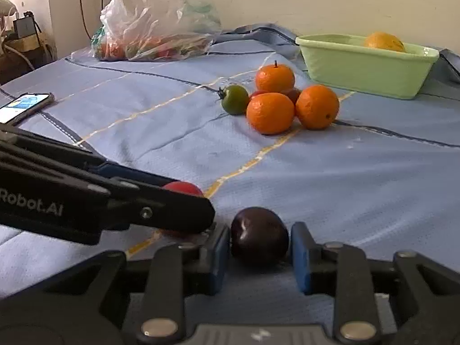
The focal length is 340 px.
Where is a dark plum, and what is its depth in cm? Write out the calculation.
Position in the image: (260, 235)
Endpoints: (259, 207), (259, 269)
Size in pixels = 269 - 207 = 62 px
Real size ≈ 2.7 cm
Distance = focal length * real size / size in pixels = 340 * 2.7 / 62 = 14.8 cm
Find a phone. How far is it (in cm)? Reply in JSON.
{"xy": [21, 106], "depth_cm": 35.9}
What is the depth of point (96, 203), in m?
0.10
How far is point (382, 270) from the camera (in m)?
0.09
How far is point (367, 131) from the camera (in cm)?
27.3
